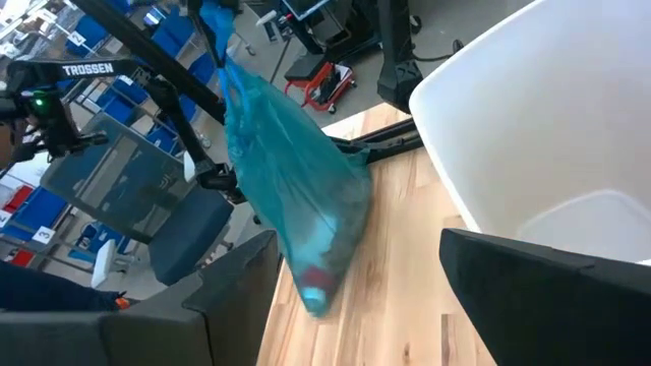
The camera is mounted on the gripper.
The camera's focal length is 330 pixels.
The z-distance from the camera to the point at (530, 222) is 17.8 in.
In camera coordinates, the point at (436, 205) has a depth of 22.4 in.
Seen from the camera, the point at (59, 268) lies at a depth of 112.0 in.
The actual distance between the point at (361, 37) and the point at (372, 289) is close to 98.4 in.
From where the picture was taken, the point at (633, 258) is about 14.4 in away.
Measured from the camera, the point at (303, 288) is 22.5 in away.
Between the point at (361, 37) and the point at (372, 289), the one that lies farther from the camera is the point at (361, 37).
